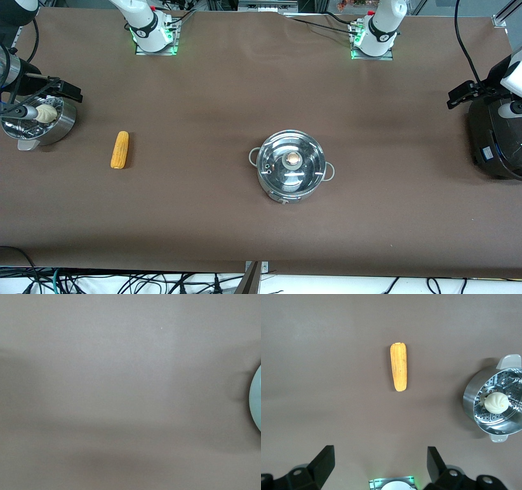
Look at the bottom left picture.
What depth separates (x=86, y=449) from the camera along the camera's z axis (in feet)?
1.944

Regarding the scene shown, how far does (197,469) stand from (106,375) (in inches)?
12.63

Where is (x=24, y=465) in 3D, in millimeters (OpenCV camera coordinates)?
(-269, 186, 592)

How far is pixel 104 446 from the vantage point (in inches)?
23.34

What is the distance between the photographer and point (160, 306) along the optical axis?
0.572 meters

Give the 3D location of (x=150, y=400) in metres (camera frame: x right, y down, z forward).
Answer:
(0.046, 0.021, 0.587)

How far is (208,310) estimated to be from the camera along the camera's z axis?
576 mm

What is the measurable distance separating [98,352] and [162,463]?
308 millimetres

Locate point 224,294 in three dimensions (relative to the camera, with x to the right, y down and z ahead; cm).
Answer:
(20.8, -21.6, 57.4)

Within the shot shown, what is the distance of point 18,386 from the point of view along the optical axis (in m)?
0.578

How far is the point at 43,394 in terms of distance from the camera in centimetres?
58.0

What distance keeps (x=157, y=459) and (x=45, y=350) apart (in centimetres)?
37.4

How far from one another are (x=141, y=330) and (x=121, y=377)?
11.7 centimetres

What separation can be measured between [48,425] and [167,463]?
30.5 cm

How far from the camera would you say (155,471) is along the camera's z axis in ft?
1.969

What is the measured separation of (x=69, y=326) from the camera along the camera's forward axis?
57.0 cm

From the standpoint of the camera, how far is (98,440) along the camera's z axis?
59.1cm

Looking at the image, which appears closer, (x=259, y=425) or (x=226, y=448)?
(x=259, y=425)

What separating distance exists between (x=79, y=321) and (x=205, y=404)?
0.351 meters
